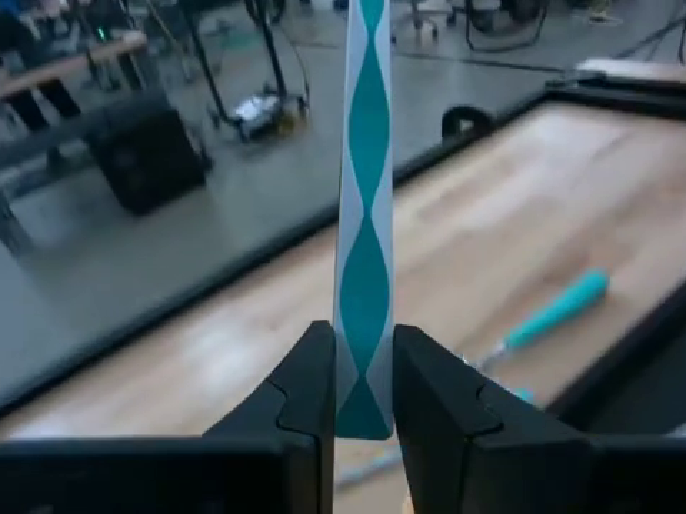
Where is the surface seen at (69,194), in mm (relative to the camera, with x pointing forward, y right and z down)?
(3205, -1962, -446)

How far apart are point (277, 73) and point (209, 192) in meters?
1.235

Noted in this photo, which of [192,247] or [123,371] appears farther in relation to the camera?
[192,247]

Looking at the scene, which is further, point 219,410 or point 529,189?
point 529,189

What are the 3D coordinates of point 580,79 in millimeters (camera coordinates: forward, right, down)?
(713, 357, -268)

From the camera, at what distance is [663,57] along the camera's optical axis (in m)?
2.902

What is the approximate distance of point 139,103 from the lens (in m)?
2.587

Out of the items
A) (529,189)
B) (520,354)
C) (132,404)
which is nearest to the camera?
(520,354)

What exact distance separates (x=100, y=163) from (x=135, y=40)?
74.5 centimetres

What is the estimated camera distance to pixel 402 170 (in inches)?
23.88

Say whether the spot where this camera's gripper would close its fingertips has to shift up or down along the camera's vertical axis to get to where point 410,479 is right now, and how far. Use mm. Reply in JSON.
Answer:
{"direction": "down", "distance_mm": 20}

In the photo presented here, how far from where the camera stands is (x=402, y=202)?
0.573 m

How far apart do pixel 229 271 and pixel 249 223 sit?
1942mm

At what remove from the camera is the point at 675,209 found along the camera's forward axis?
18.21 inches

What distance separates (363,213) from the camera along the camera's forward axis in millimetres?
104

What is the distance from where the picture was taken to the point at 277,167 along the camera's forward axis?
2873 millimetres

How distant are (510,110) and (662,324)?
423 millimetres

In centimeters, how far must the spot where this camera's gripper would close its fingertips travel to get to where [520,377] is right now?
27.8

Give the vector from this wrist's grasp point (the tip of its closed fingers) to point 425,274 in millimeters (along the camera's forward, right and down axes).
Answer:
(350, 75, -2)

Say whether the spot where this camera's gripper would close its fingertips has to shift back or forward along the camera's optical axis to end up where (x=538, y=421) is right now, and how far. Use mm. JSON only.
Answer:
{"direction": "back", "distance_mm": 47}

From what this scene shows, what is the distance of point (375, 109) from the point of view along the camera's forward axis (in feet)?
0.357

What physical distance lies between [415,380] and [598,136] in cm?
63.3

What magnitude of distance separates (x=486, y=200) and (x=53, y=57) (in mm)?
2813

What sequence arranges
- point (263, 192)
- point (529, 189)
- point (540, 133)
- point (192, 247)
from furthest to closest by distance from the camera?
point (263, 192) > point (192, 247) > point (540, 133) > point (529, 189)

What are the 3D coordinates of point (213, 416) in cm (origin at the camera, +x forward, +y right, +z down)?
(37.4, -10.7, 13.1)

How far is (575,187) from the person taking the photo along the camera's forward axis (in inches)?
20.68
